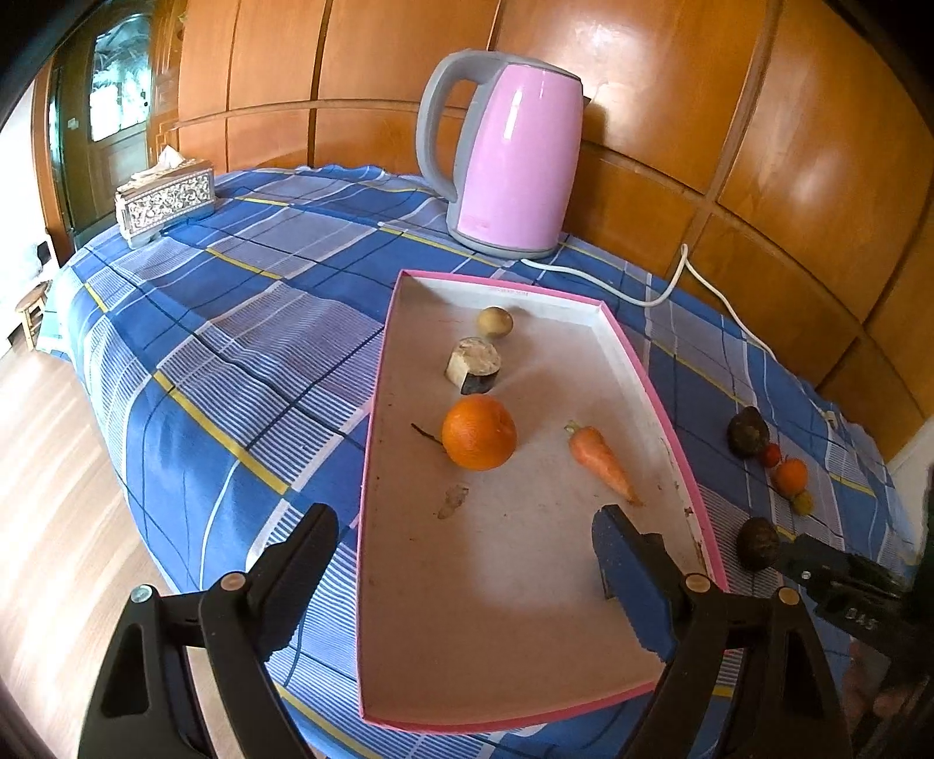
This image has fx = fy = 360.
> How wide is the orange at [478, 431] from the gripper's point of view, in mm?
38mm
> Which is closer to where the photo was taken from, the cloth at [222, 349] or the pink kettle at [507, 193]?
the cloth
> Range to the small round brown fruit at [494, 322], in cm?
26.5cm
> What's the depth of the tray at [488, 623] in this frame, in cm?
14.5cm
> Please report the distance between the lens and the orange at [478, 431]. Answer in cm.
17.5cm
